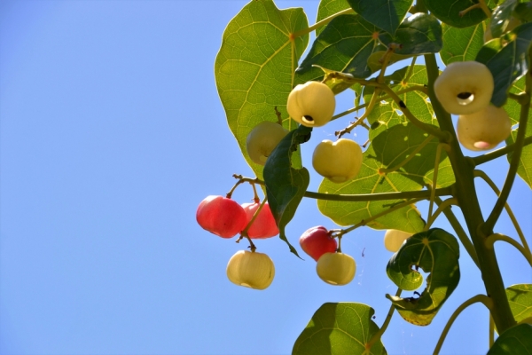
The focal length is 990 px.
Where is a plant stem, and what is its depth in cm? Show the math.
Pixel: (470, 209)
Endpoints: (427, 54), (504, 328)
Apparent size = √((504 - 427)² + (328 - 54)²) = 285 px
Real size ≈ 13.7 cm
Depth = focal length · real size / apparent size = 990 · 13.7 / 285 = 47.6 cm
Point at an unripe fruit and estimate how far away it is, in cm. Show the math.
Pixel: (465, 87)
Endpoints: (436, 97), (492, 77)
Apparent size = √((492 - 436)² + (97 - 77)²) = 59 px
Real size ≈ 2.4 cm
Depth = focal length · real size / apparent size = 990 · 2.4 / 59 = 40.3 cm
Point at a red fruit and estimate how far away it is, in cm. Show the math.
Pixel: (221, 216)
Endpoints: (198, 208), (245, 224)
Apparent size = √((245 - 198)² + (224 - 208)²) = 50 px
Real size ≈ 2.8 cm
Depth = focal length · real size / apparent size = 990 · 2.8 / 50 = 55.4 cm
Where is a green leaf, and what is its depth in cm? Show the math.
Pixel: (285, 180)
Endpoints: (290, 250), (292, 130)
Apparent size = √((292 - 290)² + (250 - 130)²) = 120 px
Real size ≈ 5.8 cm
Depth = focal length · real size / apparent size = 990 · 5.8 / 120 = 47.9 cm
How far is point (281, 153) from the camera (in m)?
0.48
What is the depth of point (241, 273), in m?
0.54
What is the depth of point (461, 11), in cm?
47.4
